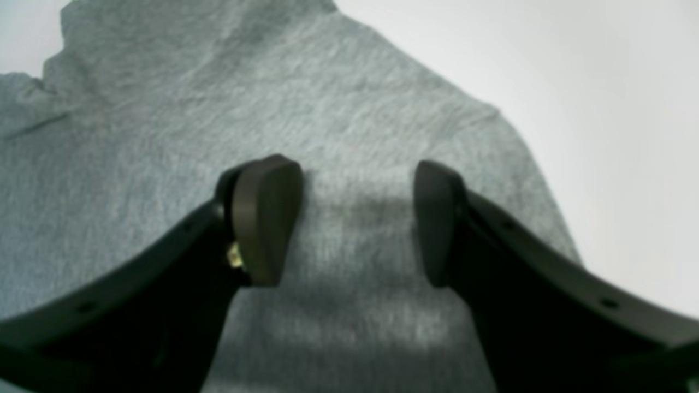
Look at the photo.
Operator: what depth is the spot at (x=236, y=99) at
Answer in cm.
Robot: 12.9 cm
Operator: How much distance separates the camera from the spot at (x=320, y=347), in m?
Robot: 0.106 m
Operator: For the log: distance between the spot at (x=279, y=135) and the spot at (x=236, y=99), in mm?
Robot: 27 mm
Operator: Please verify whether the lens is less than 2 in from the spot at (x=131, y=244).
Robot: No
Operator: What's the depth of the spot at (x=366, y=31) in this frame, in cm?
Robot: 12.4 cm
